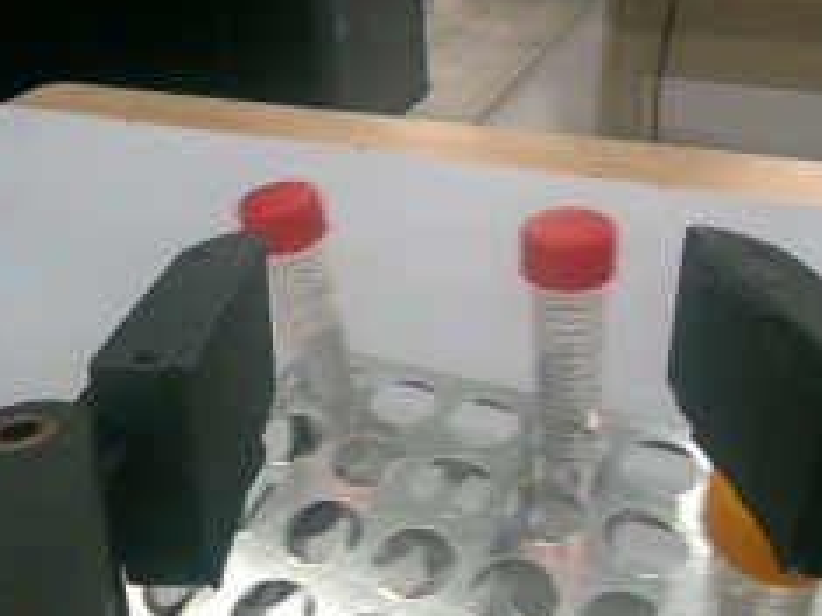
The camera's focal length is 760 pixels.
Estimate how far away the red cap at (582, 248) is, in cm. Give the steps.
Actual size ≈ 1.8 cm
Edges: (526, 248), (613, 248)
Size in the image = 613 − 526 = 87 px
Depth = focal length × actual size ÷ size in the image = 760 × 1.8 ÷ 87 = 15.7 cm
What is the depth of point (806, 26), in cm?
140.2
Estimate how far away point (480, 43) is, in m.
2.95
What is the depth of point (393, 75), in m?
2.08
